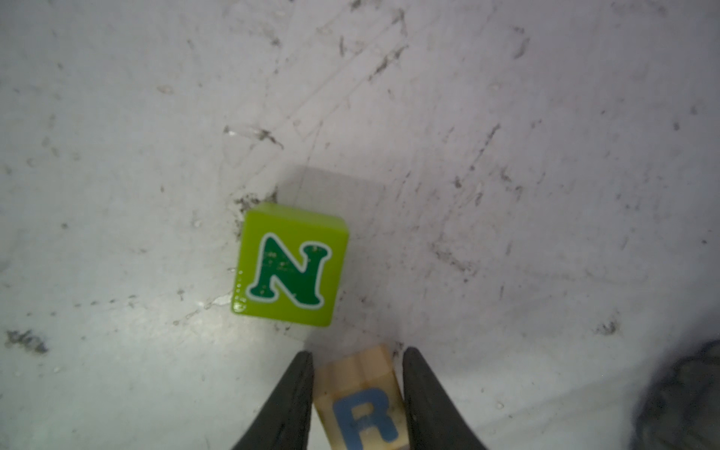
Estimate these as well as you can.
The point at column 195, row 194 — depth?
1. 0.059 meters
2. 0.086 meters
3. 0.126 meters
-> 2. 0.086 meters
Camera distance of the point at column 594, row 392?
1. 0.121 meters
2. 0.201 meters
-> 1. 0.121 meters
Could you estimate how far the point at column 524, row 163 is from the camera?
1. 0.066 meters
2. 0.043 meters
3. 0.100 meters
-> 3. 0.100 meters
I want to know how far the point at column 153, row 75 is from the camera.
1. 0.080 meters
2. 0.043 meters
3. 0.280 meters
4. 0.149 meters
-> 1. 0.080 meters
